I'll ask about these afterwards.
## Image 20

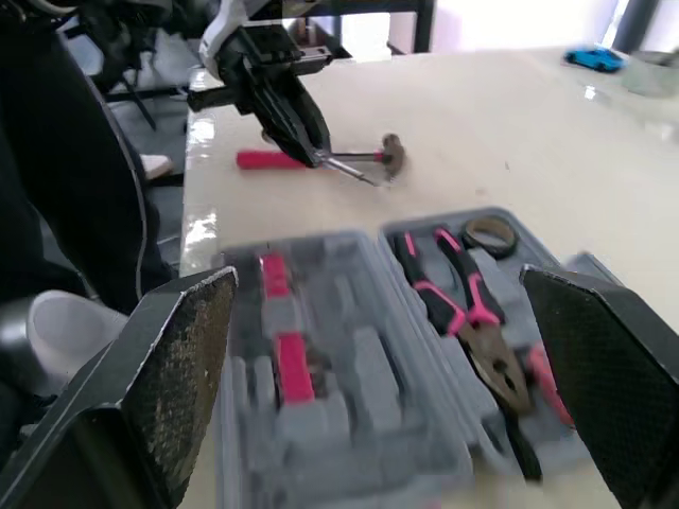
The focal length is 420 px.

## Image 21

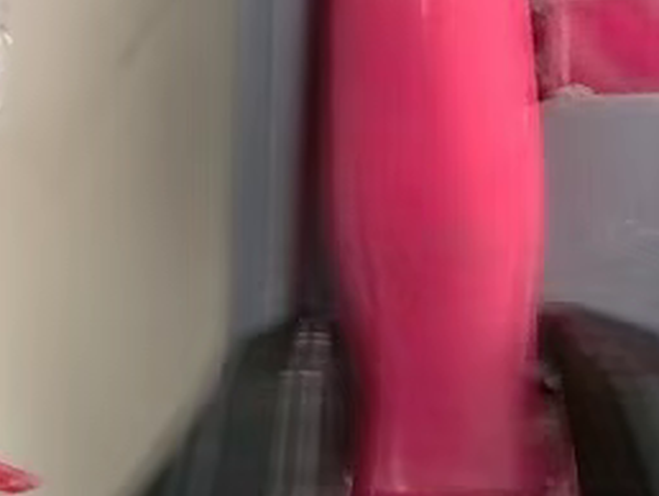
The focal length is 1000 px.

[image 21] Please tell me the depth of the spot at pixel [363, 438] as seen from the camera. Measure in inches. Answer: 3.6
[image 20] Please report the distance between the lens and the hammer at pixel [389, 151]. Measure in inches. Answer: 17.0
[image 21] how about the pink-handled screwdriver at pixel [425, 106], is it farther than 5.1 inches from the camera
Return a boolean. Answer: False
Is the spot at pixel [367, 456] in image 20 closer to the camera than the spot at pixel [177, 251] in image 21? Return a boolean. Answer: False
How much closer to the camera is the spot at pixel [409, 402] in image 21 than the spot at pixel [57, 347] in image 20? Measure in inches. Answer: 10.6
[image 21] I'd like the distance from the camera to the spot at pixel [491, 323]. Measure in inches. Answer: 3.6
